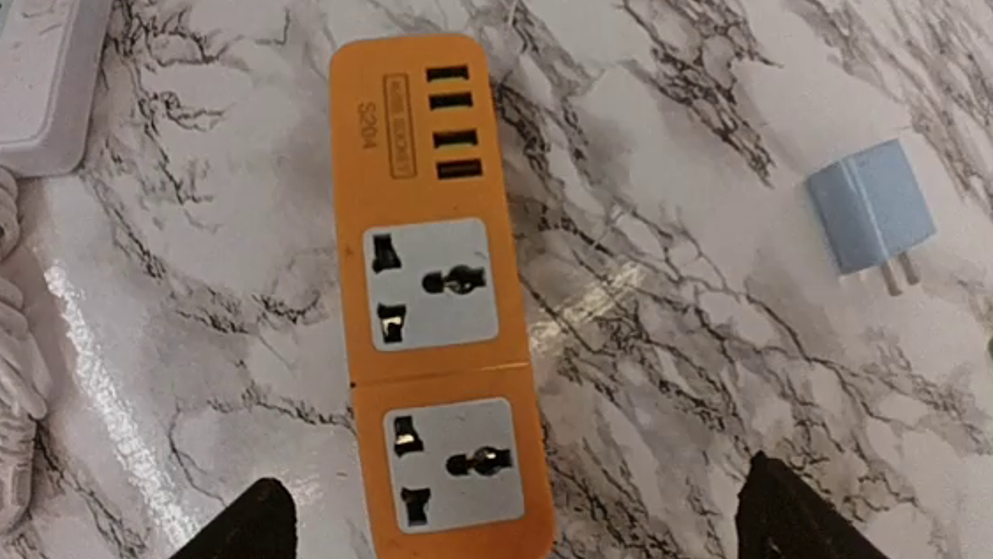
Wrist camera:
For the plug @ x=875, y=217 to be centred across the width of the image, it must move to the left.
To place the plug @ x=875, y=217 at the orange power strip @ x=443, y=390, the robot would have to move it horizontally to the left in the image.
The vertical direction in the picture that takes the orange power strip @ x=443, y=390 to the plug @ x=875, y=217 is up.
